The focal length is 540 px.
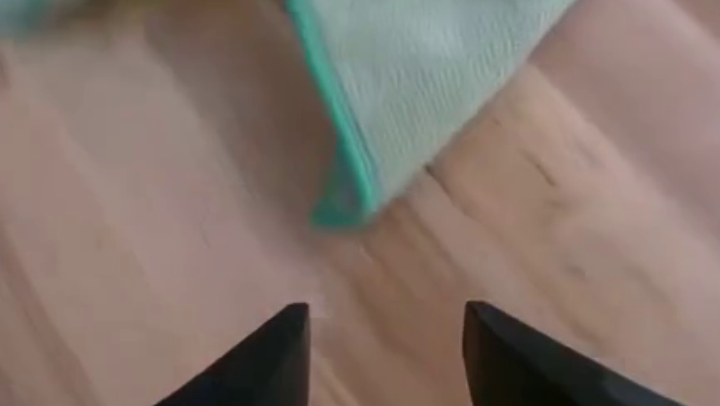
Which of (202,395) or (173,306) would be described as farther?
(173,306)

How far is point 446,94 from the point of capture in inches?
6.75

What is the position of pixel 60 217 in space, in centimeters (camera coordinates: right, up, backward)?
(-10.1, -0.5, -17.7)

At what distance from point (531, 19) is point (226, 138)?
0.10 meters

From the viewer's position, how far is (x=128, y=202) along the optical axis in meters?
0.18

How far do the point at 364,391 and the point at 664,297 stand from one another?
0.09m

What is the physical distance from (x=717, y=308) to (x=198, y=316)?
154mm

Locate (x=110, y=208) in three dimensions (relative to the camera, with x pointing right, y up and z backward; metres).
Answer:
(-0.083, -0.002, -0.176)

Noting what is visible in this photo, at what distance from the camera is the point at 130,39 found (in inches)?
7.44

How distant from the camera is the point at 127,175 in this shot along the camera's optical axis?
0.18m

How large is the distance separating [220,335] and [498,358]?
0.342 ft

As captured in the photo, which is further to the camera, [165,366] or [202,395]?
[165,366]

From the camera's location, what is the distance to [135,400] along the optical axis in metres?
0.16

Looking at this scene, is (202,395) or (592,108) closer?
(202,395)

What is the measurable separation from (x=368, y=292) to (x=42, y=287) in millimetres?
108

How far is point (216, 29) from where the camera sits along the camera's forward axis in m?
0.19

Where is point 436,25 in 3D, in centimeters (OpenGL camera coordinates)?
(2.4, 5.6, -17.6)

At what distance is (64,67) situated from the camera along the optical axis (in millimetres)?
189

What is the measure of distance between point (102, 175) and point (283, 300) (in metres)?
0.08

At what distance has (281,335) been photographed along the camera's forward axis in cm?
8.7

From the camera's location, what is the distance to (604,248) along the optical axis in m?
0.16
